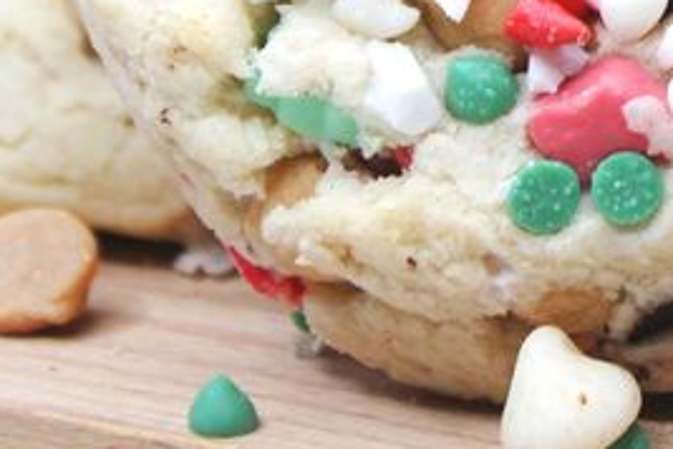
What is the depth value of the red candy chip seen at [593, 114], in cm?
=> 30.1cm
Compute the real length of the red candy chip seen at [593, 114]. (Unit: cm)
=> 1.0cm
